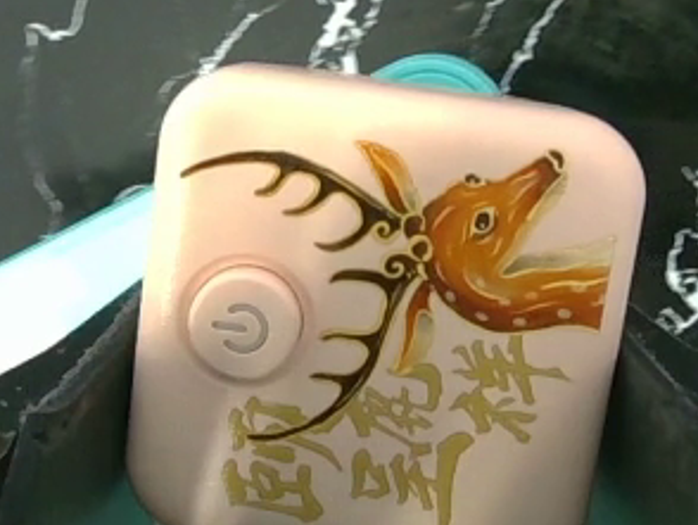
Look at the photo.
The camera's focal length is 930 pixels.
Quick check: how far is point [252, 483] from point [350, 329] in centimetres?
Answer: about 2.2 centimeters
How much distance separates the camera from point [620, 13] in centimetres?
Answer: about 19.7 centimeters
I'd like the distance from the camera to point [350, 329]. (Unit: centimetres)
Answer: about 10.8 centimeters
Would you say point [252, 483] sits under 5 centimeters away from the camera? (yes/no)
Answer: no
